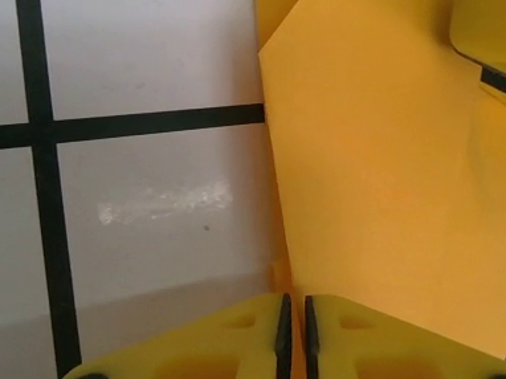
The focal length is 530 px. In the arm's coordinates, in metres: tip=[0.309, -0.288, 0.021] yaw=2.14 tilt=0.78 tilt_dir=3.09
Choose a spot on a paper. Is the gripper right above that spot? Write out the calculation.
Paper: pixel (400, 125)
Where the gripper would land: (266, 306)
Offset right in the picture ≈ 0.025 m
Offset up in the picture ≈ 0.037 m
Picture right, in the arm's axes = (cos(yaw), sin(yaw)) = (cos(2.14), sin(2.14)) = (-0.539, 0.842)
Picture up, in the arm's axes = (-sin(yaw), cos(yaw)) = (-0.842, -0.539)
Move = offset right × picture right + offset up × picture up = 0.025 × (-0.539, 0.842) + 0.037 × (-0.842, -0.539) = (-0.045, 0.001) m
Target = tip + move = (0.309, -0.288) + (-0.045, 0.001) = (0.264, -0.287) m
Length of the move = √((-0.045)² + 0.001²) = 0.045 m
Lined up (within 0.02 m)? 0.045 ≥ 0.02, so no
